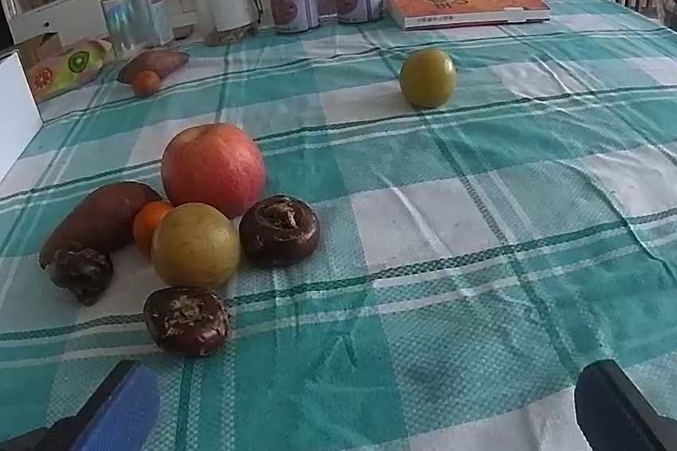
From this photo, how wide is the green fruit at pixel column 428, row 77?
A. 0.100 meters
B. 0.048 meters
B
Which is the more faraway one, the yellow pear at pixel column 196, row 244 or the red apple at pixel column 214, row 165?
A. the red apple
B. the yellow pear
A
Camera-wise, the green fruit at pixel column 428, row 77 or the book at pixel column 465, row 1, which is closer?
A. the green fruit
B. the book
A
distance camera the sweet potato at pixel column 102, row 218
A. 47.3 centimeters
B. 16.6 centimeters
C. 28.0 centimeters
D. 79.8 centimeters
C
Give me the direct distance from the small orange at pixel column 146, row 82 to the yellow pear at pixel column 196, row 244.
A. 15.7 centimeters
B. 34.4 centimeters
B
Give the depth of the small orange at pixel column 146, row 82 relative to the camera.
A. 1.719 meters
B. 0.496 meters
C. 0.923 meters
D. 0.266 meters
B
